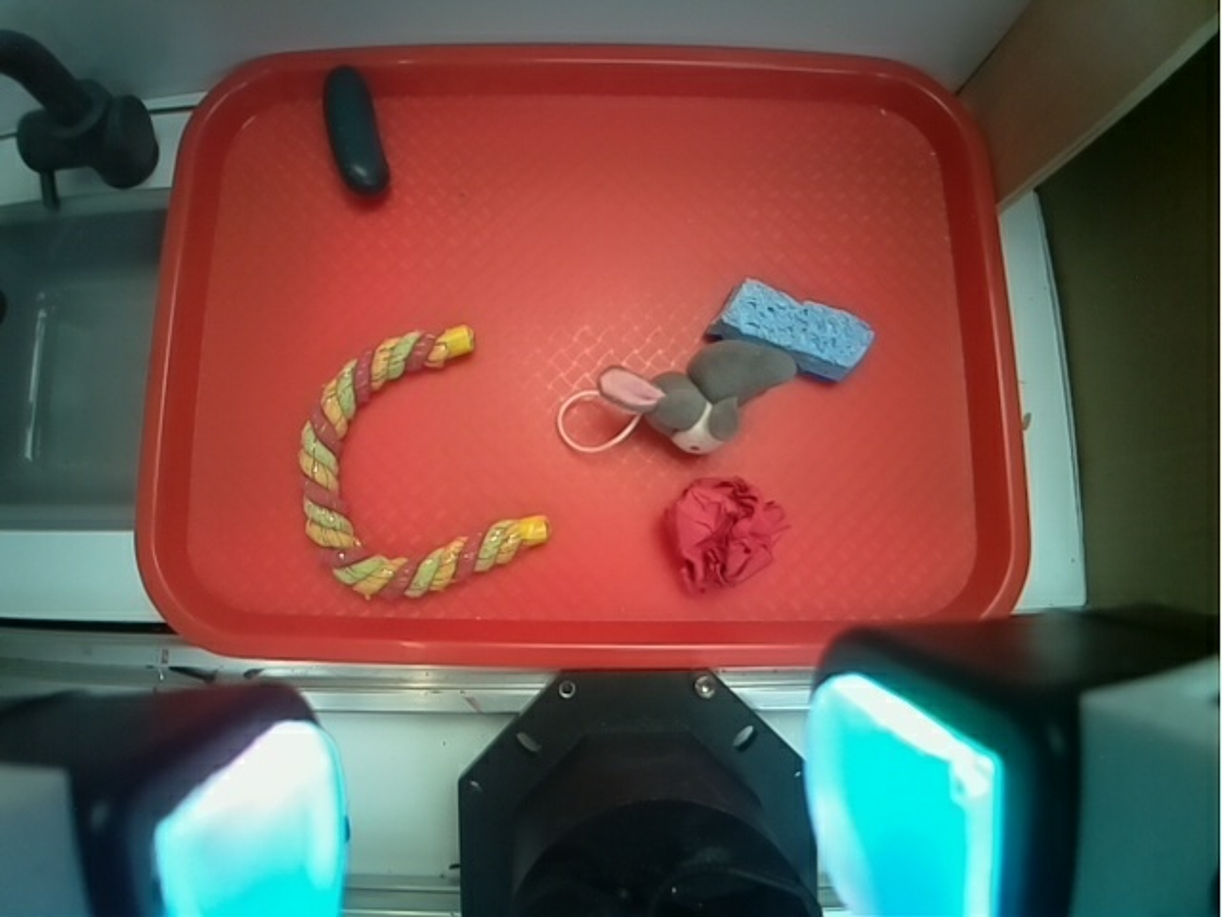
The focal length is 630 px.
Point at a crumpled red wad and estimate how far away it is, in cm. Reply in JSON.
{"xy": [724, 532], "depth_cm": 26.6}
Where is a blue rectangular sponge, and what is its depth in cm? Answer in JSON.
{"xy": [793, 329], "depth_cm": 28.9}
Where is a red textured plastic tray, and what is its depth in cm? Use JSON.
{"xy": [575, 172], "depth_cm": 31.9}
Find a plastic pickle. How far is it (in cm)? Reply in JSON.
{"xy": [358, 130], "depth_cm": 30.3}
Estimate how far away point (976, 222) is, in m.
0.31
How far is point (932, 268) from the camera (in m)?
0.32
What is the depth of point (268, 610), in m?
0.29
